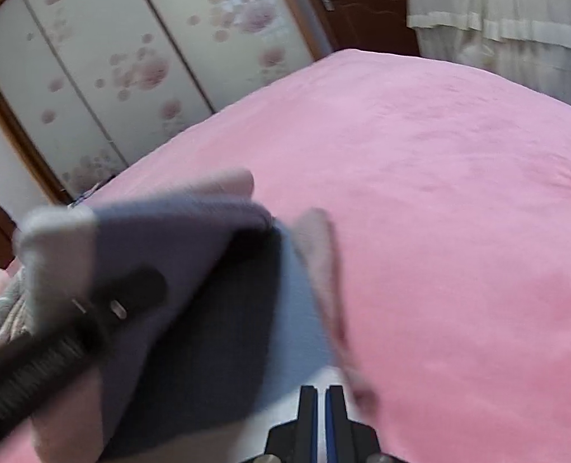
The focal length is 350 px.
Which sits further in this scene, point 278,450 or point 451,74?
point 451,74

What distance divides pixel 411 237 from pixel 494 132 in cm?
18.3

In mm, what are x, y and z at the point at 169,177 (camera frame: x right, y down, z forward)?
(-286, -142, 810)

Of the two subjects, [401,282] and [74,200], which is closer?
[401,282]

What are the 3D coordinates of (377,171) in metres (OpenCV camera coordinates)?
(0.088, -0.062, 0.326)

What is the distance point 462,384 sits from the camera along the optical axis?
0.14m

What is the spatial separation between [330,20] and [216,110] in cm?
122.2

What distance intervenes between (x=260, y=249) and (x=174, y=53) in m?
2.12

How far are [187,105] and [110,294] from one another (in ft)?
7.25

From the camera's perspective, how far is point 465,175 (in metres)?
0.26

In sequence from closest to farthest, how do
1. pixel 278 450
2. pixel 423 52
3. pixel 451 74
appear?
pixel 278 450 < pixel 451 74 < pixel 423 52

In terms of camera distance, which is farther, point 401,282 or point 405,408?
point 401,282

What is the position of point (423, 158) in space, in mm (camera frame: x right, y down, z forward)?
(130, -76, 310)

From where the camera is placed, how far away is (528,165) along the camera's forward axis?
9.29 inches

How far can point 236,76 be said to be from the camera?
200.8cm

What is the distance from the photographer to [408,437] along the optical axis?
0.425 feet

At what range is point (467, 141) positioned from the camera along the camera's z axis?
11.91 inches

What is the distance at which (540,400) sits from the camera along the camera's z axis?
0.11m

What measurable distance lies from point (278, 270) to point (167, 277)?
8.3 centimetres

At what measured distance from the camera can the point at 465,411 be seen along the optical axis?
0.12 m

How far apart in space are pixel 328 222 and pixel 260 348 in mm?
141

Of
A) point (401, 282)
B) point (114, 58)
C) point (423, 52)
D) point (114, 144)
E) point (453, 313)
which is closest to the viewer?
point (453, 313)

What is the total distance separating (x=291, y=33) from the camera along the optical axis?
1.88 m
